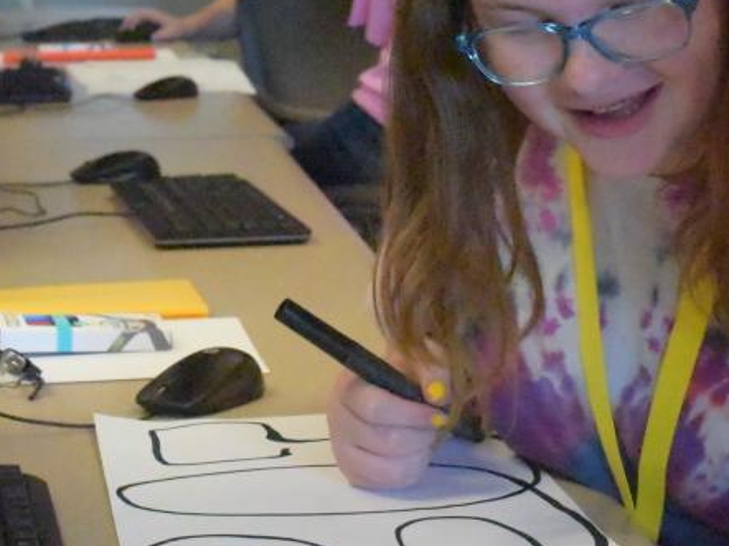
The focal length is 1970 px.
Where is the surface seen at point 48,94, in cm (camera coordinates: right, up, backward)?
(-51, 29, -322)

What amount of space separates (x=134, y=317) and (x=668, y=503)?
0.56m

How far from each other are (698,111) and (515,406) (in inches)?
11.0

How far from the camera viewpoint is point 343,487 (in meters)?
1.34

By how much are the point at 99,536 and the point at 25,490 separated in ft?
0.20

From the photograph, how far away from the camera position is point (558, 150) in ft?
5.02

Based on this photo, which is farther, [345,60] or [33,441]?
[345,60]

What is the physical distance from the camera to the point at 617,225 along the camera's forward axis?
1.49 metres

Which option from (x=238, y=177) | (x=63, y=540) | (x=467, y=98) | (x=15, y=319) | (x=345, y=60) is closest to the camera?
(x=63, y=540)

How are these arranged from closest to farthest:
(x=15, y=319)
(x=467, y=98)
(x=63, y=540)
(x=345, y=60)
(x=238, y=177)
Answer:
(x=63, y=540) → (x=467, y=98) → (x=15, y=319) → (x=238, y=177) → (x=345, y=60)

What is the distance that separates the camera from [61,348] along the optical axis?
1694mm

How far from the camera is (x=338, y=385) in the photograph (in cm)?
139

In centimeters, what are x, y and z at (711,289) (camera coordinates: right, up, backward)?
(24, -1, -137)

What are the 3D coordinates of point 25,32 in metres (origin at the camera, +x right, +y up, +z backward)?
(-0.71, 0.50, -4.19)

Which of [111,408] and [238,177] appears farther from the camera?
[238,177]

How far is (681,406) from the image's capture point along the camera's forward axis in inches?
55.4

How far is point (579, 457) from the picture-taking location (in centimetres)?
146

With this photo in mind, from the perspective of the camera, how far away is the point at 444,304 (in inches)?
57.5

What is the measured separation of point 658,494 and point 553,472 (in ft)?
0.33

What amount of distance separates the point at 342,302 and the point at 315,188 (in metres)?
0.65

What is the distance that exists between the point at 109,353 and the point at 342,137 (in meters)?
1.65

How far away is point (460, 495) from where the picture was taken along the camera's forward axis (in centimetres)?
133

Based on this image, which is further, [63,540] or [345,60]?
[345,60]
